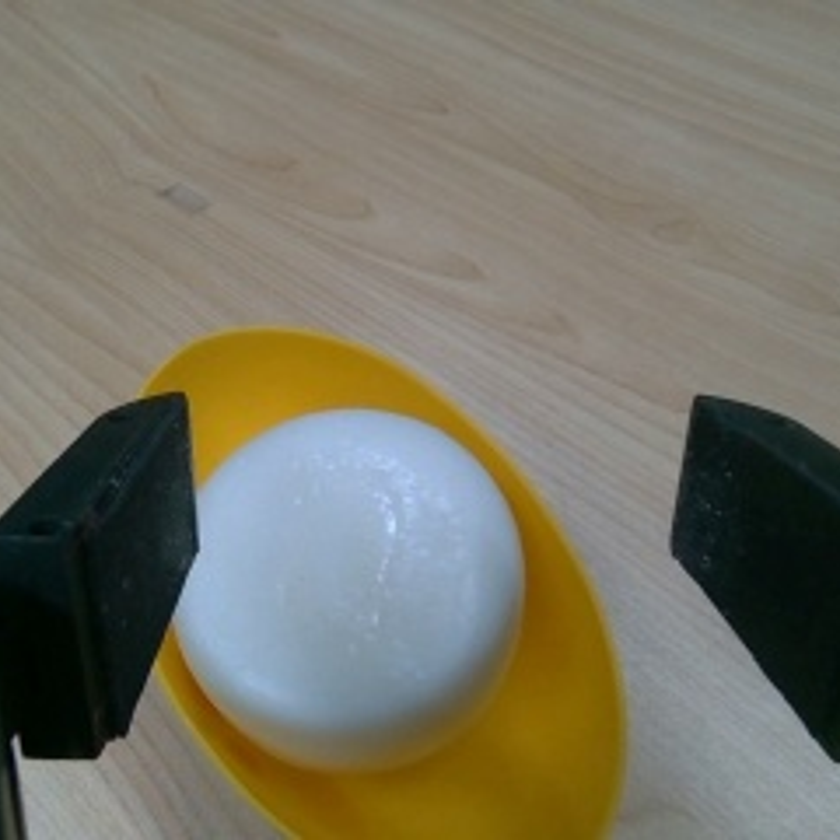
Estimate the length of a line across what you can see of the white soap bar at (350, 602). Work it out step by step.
True size ≈ 6.5 cm
Edges: (317, 768), (388, 414)
Apparent size = √((388 − 317)² + (768 − 414)²) = 361 px
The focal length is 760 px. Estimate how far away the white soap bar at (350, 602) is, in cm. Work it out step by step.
Distance from the camera = focal length × true size / apparent size = 760 × 6.5 / 361 = 13.7 cm
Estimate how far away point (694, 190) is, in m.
0.27
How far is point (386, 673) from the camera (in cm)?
12.3
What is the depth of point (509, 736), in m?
0.14
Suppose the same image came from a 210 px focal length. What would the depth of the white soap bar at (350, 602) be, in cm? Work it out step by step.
Distance from the camera = focal length × true size / apparent size = 210 × 6.5 / 361 = 3.8 cm
